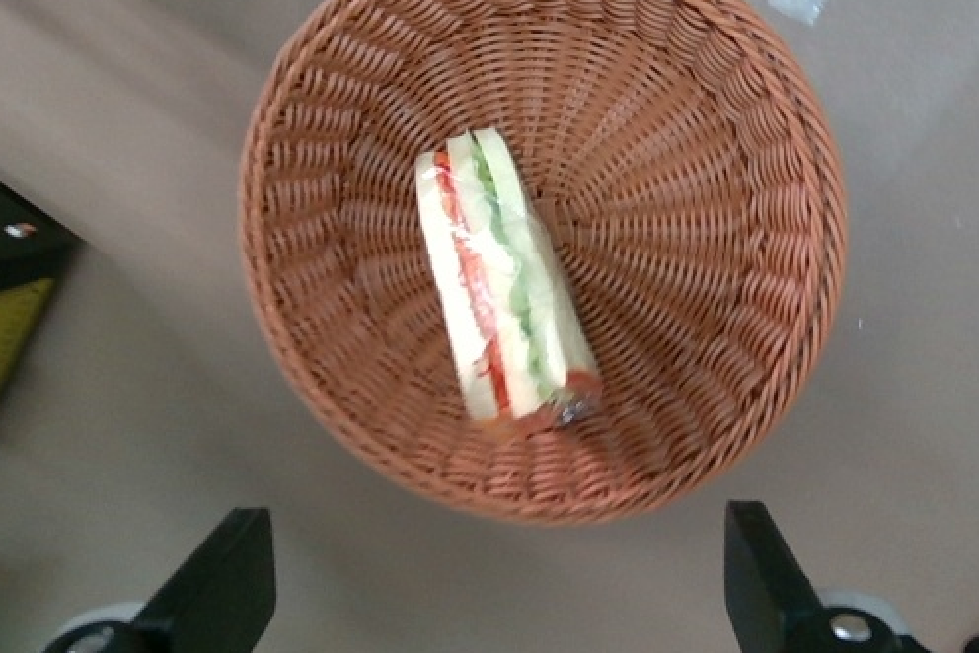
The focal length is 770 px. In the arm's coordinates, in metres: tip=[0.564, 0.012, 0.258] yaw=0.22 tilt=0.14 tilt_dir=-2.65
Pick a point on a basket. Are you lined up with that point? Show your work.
Basket: at (660, 123)
Going straight down, the gripper lands at: (588, 238)
Gap right in the image ≈ 0.036 m
Gap up in the image ≈ 0.060 m
Image right, in the arm's axes = (cos(yaw), sin(yaw)) = (cos(0.22), sin(0.22)) = (0.976, 0.218)
Image up, in the arm's axes = (-sin(yaw), cos(yaw)) = (-0.218, 0.976)
Move = gap right × image right + gap up × image up = 0.036 × (0.976, 0.218) + 0.060 × (-0.218, 0.976) = (0.022, 0.066) m
New position = tip + move = (0.564, 0.012) + (0.022, 0.066) = (0.586, 0.078) m
Distance to move = √(0.022² + 0.066²) = 0.070 m
Lined up (within 0.02 m)? 0.070 ≥ 0.02, so no
